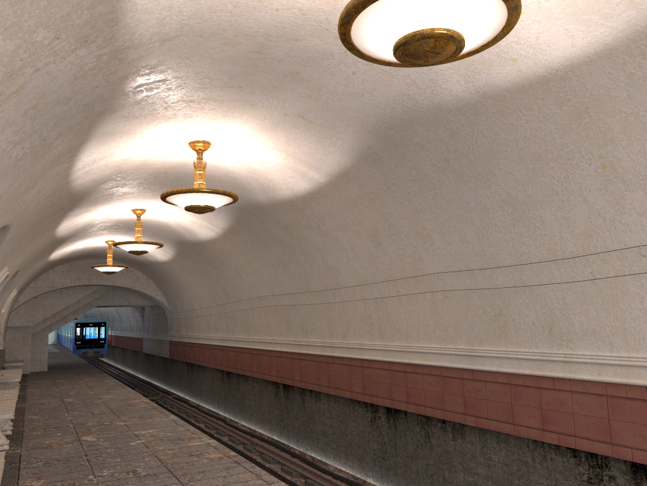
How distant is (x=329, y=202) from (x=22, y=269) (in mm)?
8145

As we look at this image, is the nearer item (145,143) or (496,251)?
(496,251)

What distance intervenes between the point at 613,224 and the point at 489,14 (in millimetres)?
2796

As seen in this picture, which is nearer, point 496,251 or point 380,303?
point 496,251

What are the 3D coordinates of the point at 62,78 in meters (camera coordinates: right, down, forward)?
(-1.75, -1.10, 3.75)

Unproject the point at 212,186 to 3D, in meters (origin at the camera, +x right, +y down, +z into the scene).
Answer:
(-1.90, -0.96, 9.60)

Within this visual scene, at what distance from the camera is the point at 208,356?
1698 centimetres

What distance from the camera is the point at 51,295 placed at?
793 inches

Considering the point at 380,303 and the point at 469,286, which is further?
the point at 380,303

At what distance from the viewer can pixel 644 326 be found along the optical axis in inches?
193

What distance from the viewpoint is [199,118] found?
21.3 feet

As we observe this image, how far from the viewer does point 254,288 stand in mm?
12892

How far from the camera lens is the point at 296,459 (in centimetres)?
1073

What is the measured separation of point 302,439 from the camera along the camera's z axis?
36.8 feet

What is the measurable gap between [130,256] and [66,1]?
16744mm

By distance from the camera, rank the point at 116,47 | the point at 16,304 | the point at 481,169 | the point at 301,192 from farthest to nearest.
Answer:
the point at 16,304 → the point at 301,192 → the point at 481,169 → the point at 116,47

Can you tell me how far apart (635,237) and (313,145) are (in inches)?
148

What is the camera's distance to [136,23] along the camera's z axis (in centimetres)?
369

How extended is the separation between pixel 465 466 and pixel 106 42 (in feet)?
20.3

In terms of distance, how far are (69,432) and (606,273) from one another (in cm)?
797

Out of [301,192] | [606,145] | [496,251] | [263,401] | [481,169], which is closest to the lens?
[606,145]

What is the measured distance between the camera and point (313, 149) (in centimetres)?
712

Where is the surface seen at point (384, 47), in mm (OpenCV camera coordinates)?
(347, -1108, 3186)
